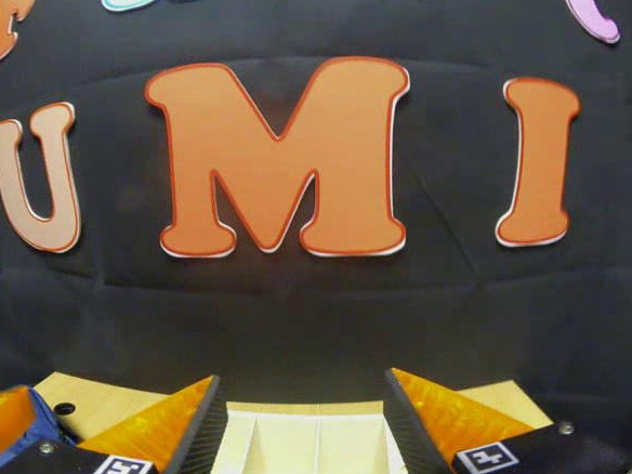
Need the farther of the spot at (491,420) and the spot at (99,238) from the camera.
the spot at (99,238)
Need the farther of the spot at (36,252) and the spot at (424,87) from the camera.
the spot at (36,252)
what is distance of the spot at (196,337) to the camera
roughly 0.548 meters
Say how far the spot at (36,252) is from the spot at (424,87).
roughly 0.740 meters
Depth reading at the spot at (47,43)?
roughly 0.368 meters
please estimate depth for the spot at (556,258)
roughly 0.487 meters
